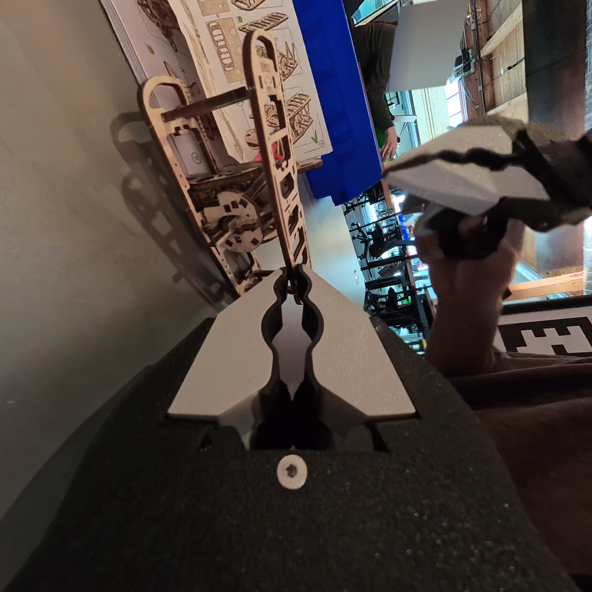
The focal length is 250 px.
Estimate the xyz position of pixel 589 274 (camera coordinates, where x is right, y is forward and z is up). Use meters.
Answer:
(3.456, 2.982, 0.249)

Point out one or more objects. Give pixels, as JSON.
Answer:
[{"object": "wooden model", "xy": [274, 151]}]

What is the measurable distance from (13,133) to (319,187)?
1.129 ft

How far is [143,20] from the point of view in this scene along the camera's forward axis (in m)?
0.14

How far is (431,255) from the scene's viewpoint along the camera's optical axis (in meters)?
0.23

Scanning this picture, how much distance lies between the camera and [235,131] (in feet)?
0.65

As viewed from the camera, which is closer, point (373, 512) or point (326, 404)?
point (373, 512)

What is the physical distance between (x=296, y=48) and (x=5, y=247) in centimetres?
26.0

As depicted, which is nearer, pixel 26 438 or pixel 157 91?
pixel 26 438

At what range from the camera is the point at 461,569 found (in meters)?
0.04

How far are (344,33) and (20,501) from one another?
16.98 inches

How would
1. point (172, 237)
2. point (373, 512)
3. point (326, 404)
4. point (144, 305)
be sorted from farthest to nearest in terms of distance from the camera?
point (172, 237)
point (144, 305)
point (326, 404)
point (373, 512)

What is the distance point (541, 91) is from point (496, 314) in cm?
432.9

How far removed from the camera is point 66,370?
0.08m

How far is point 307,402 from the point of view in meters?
0.21

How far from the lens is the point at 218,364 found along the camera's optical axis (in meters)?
0.08

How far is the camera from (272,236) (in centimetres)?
15.2

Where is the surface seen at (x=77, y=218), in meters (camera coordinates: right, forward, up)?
(-0.082, 0.095, 0.029)
